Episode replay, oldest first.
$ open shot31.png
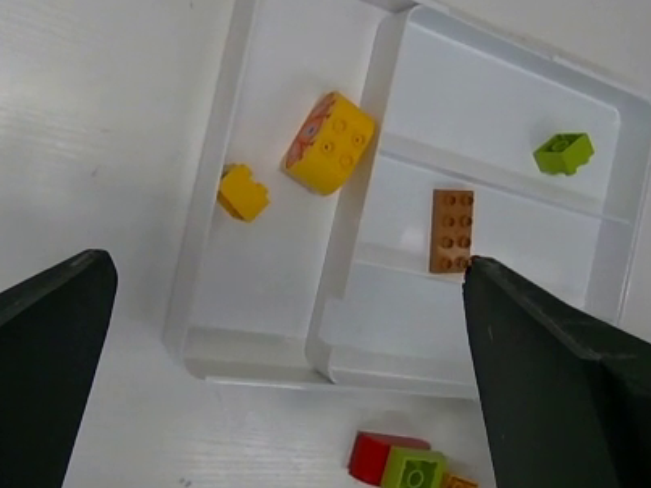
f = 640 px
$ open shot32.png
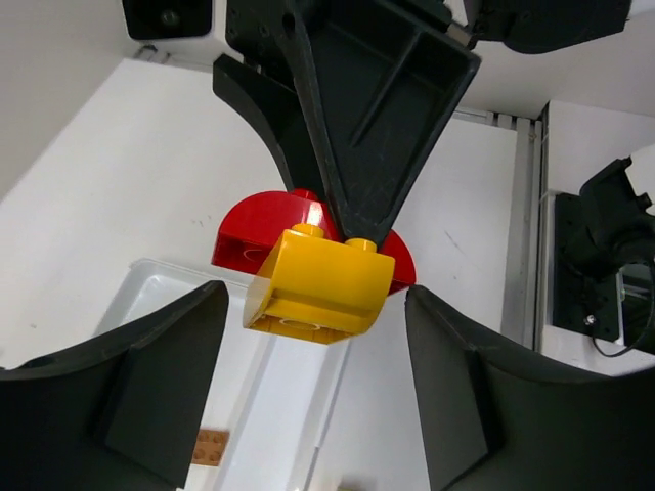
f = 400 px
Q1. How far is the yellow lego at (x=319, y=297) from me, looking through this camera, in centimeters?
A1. The depth is 10.7 centimeters.

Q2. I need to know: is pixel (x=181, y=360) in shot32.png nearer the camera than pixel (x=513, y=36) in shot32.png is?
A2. Yes.

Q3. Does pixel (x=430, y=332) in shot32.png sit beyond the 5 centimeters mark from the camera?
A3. Yes.

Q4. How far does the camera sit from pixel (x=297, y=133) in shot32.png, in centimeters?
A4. About 18.0 centimeters.

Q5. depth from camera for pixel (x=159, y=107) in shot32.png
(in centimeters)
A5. Estimated at 66.2 centimeters.

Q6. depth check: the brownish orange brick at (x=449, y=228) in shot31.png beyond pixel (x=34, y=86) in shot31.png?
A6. Yes.

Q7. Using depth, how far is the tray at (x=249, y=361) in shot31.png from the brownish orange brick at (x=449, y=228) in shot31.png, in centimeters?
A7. Roughly 17.8 centimeters in a straight line.

